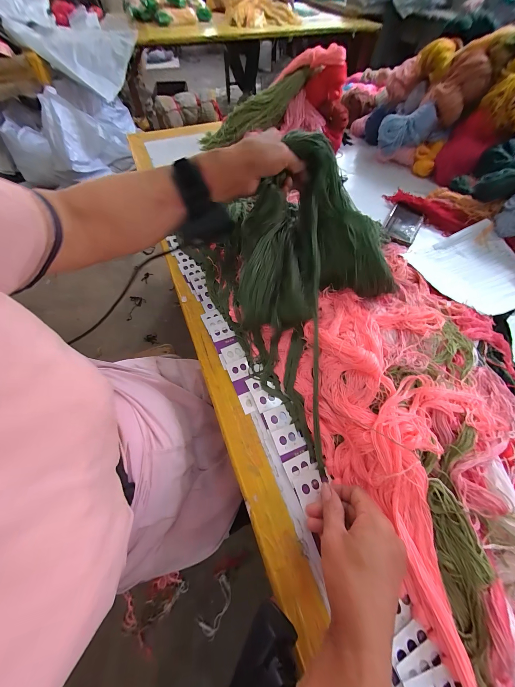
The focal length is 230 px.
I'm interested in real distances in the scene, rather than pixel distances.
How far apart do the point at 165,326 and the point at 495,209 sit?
51.11 inches

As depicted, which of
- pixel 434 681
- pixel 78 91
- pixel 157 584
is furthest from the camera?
pixel 78 91

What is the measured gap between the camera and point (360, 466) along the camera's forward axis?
281 mm

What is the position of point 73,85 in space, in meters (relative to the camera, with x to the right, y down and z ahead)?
(-1.281, -1.800, 1.636)

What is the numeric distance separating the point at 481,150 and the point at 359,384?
80.2 cm

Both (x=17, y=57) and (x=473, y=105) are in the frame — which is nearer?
(x=473, y=105)

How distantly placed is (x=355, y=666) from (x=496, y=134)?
1.02m

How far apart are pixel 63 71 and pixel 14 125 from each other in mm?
581

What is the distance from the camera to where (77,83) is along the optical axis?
5.370ft

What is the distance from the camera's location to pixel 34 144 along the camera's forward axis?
5.881ft

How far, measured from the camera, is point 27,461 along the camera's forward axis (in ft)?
0.48

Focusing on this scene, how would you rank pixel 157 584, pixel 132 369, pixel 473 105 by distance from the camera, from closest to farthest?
pixel 132 369, pixel 473 105, pixel 157 584

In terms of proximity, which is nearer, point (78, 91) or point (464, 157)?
point (464, 157)

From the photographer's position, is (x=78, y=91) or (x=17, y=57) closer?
(x=17, y=57)

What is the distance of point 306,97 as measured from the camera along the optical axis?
673mm

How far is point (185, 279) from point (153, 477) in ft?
1.14

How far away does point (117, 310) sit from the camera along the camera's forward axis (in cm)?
124.8

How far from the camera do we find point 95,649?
70.0 centimetres

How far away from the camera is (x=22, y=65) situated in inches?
56.74

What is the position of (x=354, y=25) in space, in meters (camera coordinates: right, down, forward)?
(0.699, -2.302, 1.696)

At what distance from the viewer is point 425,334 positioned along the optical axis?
0.33m

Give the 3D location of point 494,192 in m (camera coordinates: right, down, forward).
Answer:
(0.538, -0.343, 0.533)

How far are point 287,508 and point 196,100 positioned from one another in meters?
2.26
